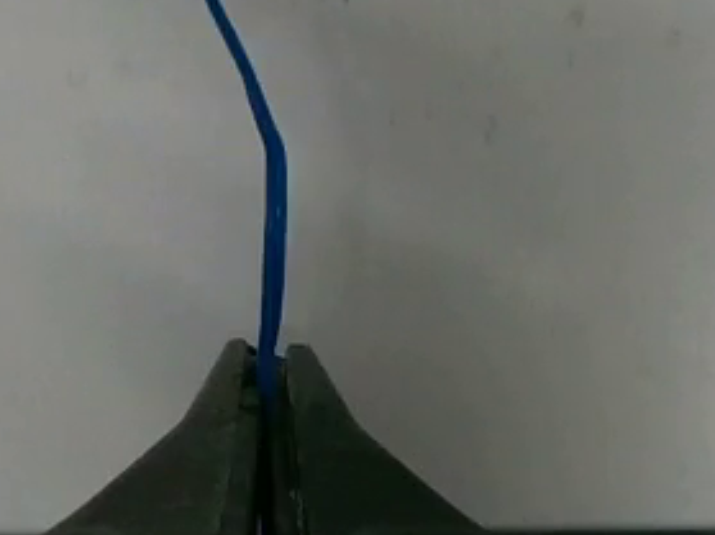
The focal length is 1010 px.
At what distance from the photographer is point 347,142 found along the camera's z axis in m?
0.15

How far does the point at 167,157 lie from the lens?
0.16m

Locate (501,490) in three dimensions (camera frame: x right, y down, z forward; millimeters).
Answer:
(20, 32, 150)

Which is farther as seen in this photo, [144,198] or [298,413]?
[144,198]

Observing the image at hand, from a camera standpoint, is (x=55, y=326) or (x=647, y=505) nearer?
(x=647, y=505)

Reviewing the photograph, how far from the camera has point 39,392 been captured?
17.0cm

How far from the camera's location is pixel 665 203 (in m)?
0.14

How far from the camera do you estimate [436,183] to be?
150mm

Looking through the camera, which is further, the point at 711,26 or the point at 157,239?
the point at 157,239

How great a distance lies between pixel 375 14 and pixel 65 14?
5.4cm

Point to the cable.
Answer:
(275, 190)

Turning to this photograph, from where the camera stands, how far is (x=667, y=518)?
0.14 metres

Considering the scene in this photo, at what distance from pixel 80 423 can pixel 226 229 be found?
1.68 inches

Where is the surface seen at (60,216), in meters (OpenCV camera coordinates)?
(-0.050, -0.009, 0.167)

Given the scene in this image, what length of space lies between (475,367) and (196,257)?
4.7 centimetres

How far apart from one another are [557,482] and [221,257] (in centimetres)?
6.1

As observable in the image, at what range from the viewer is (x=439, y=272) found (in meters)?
0.15

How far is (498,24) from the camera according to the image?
0.15 m
